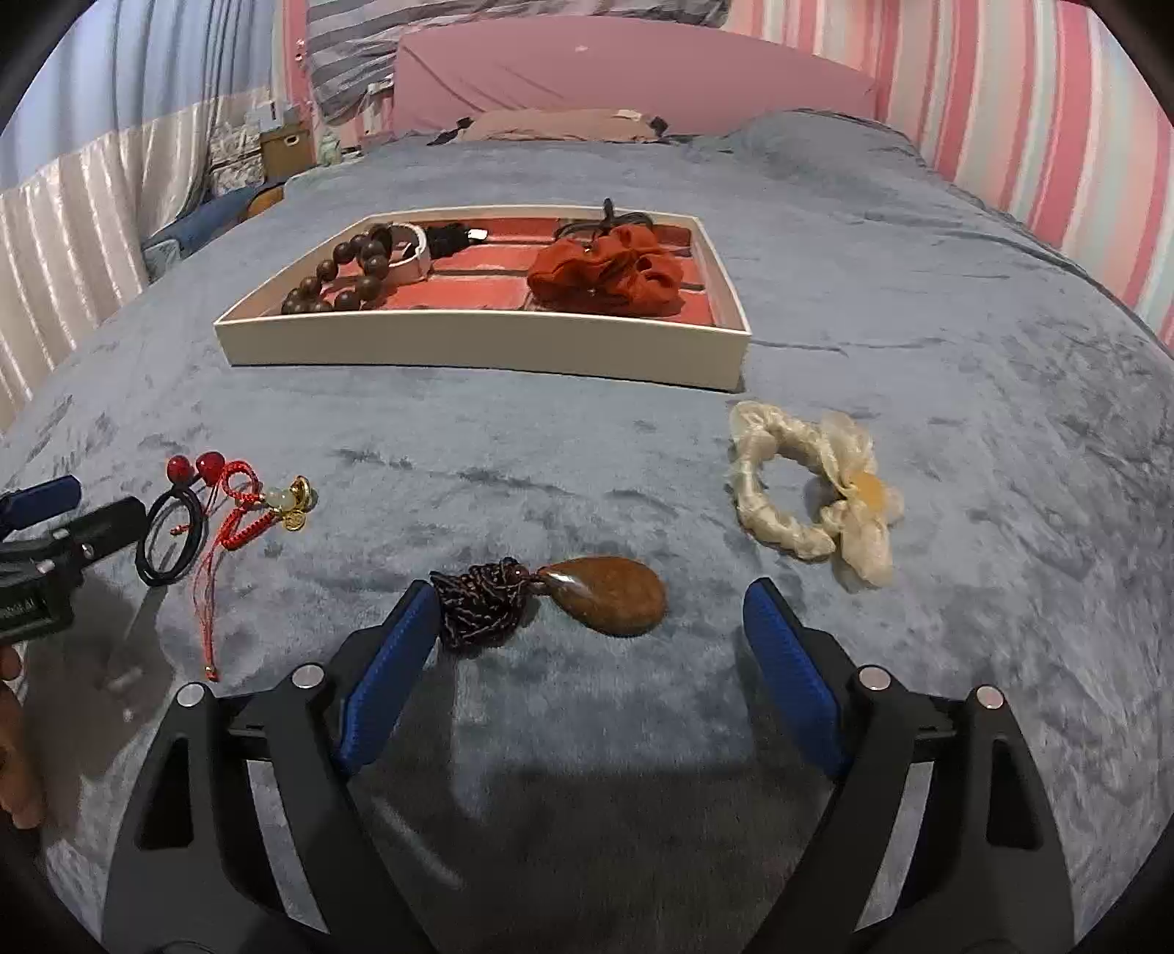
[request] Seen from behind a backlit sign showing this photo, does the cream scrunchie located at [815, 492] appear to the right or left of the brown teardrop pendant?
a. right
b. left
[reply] b. left
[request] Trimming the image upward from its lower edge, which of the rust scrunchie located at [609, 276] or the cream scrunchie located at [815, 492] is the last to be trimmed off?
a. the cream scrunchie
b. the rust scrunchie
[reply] b. the rust scrunchie
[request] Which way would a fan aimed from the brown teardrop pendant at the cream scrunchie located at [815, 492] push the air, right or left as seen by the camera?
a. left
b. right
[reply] b. right
